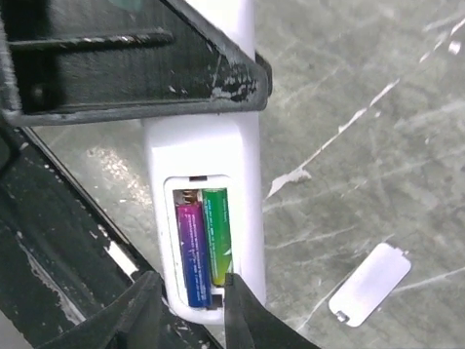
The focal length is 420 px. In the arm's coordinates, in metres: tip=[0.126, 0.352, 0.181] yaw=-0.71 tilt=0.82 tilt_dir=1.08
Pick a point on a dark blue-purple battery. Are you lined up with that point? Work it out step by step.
Dark blue-purple battery: at (188, 211)
Where the gripper would land if it went straight down: (205, 267)
Offset right in the image ≈ -0.005 m
Offset up in the image ≈ 0.023 m
Image right, in the arm's axes = (cos(yaw), sin(yaw)) = (cos(-0.71), sin(-0.71)) = (0.758, -0.652)
Image up, in the arm's axes = (-sin(yaw), cos(yaw)) = (0.652, 0.758)
Move = offset right × image right + offset up × image up = -0.005 × (0.758, -0.652) + 0.023 × (0.652, 0.758) = (0.011, 0.021) m
Target = tip + move = (0.126, 0.352) + (0.011, 0.021) = (0.137, 0.373) m
Length of the move = √(0.011² + 0.021²) = 0.024 m
Lined up (within 0.02 m)? 0.024 ≥ 0.02, so no
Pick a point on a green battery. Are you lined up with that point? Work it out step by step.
Green battery: at (214, 196)
Where the gripper would land if it went straight down: (205, 267)
Offset right in the image ≈ 0.005 m
Offset up in the image ≈ 0.029 m
Image right, in the arm's axes = (cos(yaw), sin(yaw)) = (cos(-0.71), sin(-0.71)) = (0.758, -0.652)
Image up, in the arm's axes = (-sin(yaw), cos(yaw)) = (0.652, 0.758)
Move = offset right × image right + offset up × image up = 0.005 × (0.758, -0.652) + 0.029 × (0.652, 0.758) = (0.023, 0.019) m
Target = tip + move = (0.126, 0.352) + (0.023, 0.019) = (0.149, 0.371) m
Length of the move = √(0.023² + 0.019²) = 0.030 m
Lined up (within 0.02 m)? 0.030 ≥ 0.02, so no
